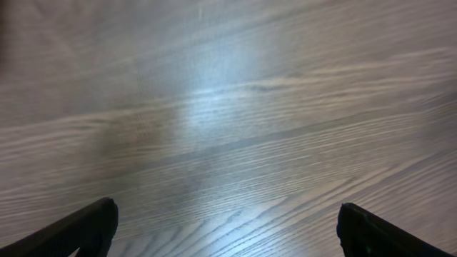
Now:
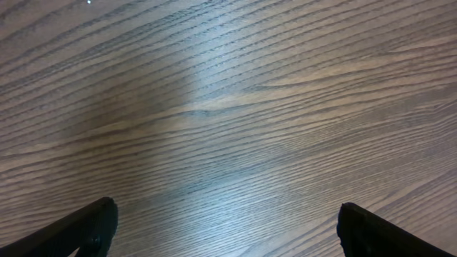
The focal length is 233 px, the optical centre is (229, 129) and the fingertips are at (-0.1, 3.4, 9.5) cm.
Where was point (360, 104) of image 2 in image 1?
[365, 92]
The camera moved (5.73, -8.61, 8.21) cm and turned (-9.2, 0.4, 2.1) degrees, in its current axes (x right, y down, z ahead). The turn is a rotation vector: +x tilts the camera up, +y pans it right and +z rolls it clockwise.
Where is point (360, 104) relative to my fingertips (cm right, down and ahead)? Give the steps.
Match in image 1: (365, 92)
Lens distortion: small
Without the rotation = (365, 92) rotated by (9.2, -0.4, -2.1) degrees = (366, 47)
Disparity in y = 47 - 104 = -57 px
Pixels from centre = 47 - 129 = -82 px
Depth = (focal length * move down - pixels from centre * move ahead) / disparity = (233 * (-8.61) - (-82) * 8.21) / (-57) = (-2006.13 - (-673.22)) / (-57) = -1332.91 / (-57) = 23.4 cm
Right of the camera ~ 13.3 cm
Down from the camera ~ -2.5 cm
Offset = (right, down, depth) - fingertips = (13.3, -2.5, 23.4) - (-0.1, 3.4, 9.5) = (13.4, -5.9, 13.9) cm
If I closed now, would that point be between the fingertips? no
